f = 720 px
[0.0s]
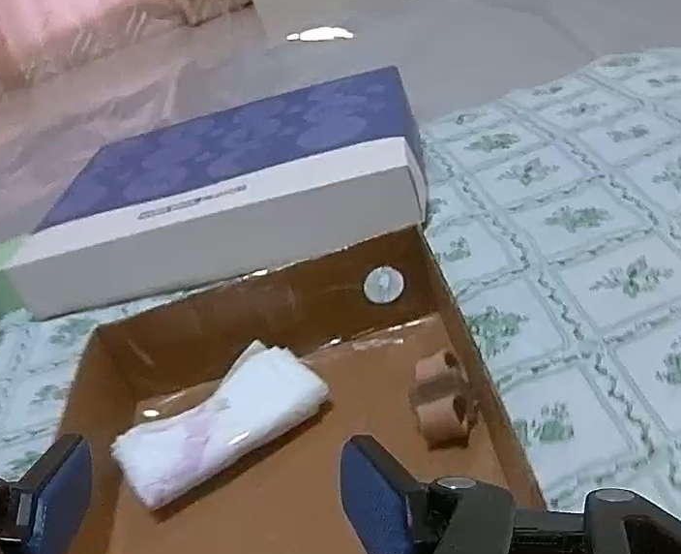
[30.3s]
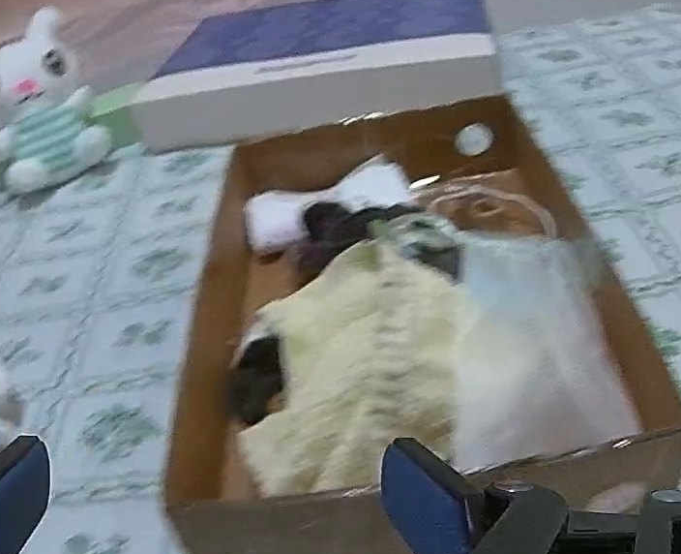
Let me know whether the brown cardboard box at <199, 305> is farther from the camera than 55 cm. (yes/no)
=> no
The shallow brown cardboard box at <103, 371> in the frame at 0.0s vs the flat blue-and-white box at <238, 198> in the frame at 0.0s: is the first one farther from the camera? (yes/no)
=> no
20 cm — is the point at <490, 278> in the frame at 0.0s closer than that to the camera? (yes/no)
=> no
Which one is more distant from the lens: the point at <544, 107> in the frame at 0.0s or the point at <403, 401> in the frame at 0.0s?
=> the point at <544, 107> in the frame at 0.0s
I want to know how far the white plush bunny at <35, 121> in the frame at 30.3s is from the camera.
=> 65.8 cm
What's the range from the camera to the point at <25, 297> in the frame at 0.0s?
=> 59.8 cm
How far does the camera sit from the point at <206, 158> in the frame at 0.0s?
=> 65.7 cm
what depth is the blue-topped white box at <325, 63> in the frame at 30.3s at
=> 65.7 cm
